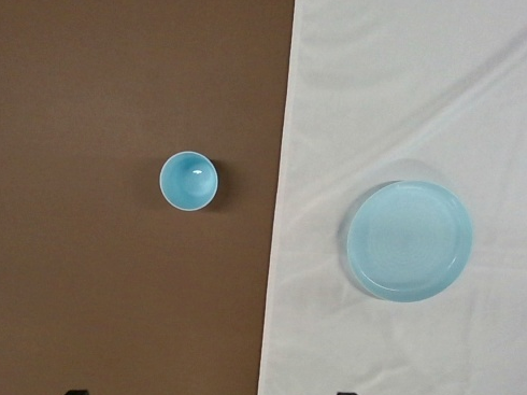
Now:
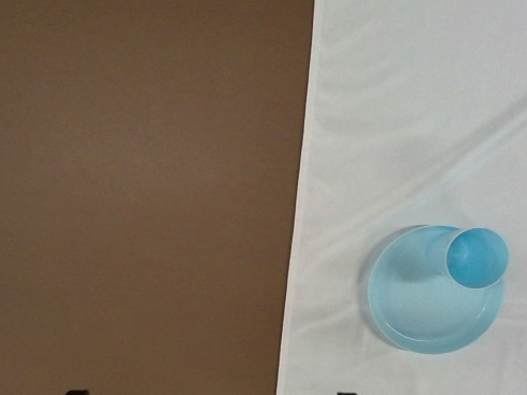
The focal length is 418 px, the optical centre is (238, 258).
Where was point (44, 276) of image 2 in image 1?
[37, 231]
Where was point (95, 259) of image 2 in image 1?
[86, 214]
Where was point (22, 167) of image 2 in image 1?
[10, 123]
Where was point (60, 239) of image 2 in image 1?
[52, 195]
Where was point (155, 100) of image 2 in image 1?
[141, 55]
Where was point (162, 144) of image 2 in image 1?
[149, 100]
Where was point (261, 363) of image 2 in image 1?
[248, 311]
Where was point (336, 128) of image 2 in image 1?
[318, 83]
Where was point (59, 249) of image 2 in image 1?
[51, 204]
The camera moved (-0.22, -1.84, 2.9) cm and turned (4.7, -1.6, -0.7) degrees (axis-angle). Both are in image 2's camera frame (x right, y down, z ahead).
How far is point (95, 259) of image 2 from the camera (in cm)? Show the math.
Same point in image 1: (86, 214)
Lens distortion: small
Corrected for the turn = (86, 214) rotated by (-4.7, 1.6, 0.7) degrees = (100, 247)
Shift in y = 247 − 259 = -12 px
Pixels from centre = 247 − 258 = -11 px
Depth = (focal length × move down − pixels from centre × move ahead) ÷ shift = (418 × (-1.84) − (-11) × 2.9) ÷ (-12) = (-769.12 − (-31.9)) ÷ (-12) = -737.22 ÷ (-12) = 61.4 cm
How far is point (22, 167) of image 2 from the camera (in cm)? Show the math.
Same point in image 1: (10, 123)
Lens distortion: small
Corrected for the turn = (10, 123) rotated by (-4.7, 1.6, 0.7) degrees = (31, 159)
Shift in x = 31 − 22 = 9 px, too small to triangulate
Estimated depth ≈ 60.8 cm
